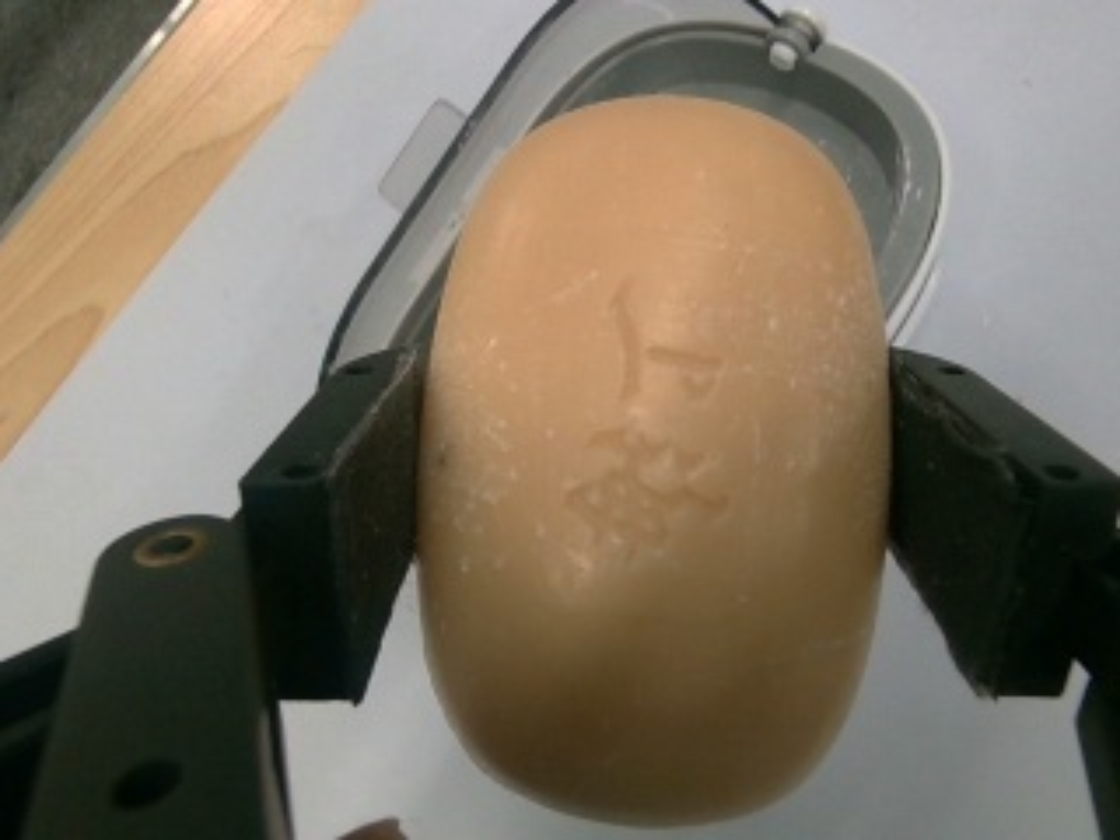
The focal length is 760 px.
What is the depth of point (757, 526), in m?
0.08
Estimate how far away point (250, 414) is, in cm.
20.0
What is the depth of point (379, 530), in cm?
8.4
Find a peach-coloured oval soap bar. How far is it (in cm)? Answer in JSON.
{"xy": [652, 474], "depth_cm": 7.8}
